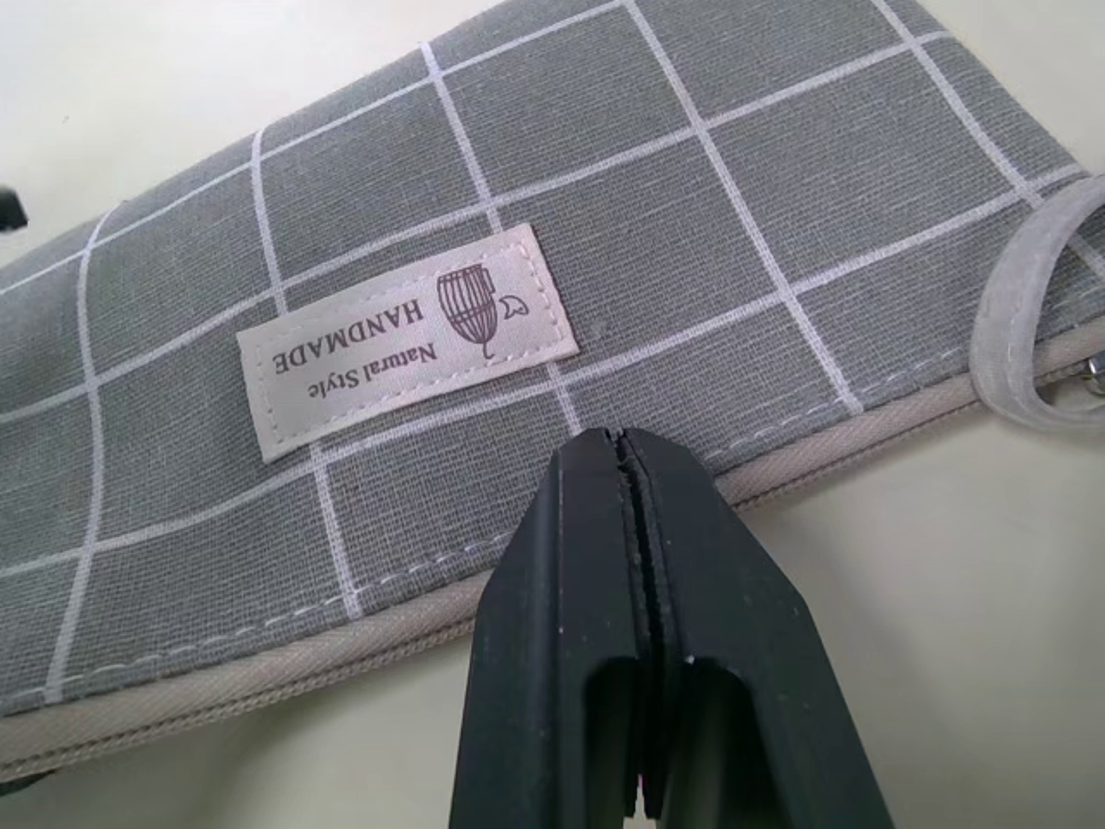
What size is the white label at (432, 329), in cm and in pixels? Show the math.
Actual span ≈ 5.4 cm
Opposite edges: (248, 394), (553, 287)
Span in the image = √((553 - 248)² + (394 - 287)²) = 323 px
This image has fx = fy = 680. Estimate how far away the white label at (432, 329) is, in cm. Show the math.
Distance = focal length × actual span / span in the image = 680 × 5.4 / 323 = 11.4 cm
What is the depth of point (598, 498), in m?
0.077
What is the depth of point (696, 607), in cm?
6.1
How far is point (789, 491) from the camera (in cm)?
9.7
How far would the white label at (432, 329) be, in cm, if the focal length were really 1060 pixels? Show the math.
Distance = focal length × actual span / span in the image = 1060 × 5.4 / 323 = 17.7 cm
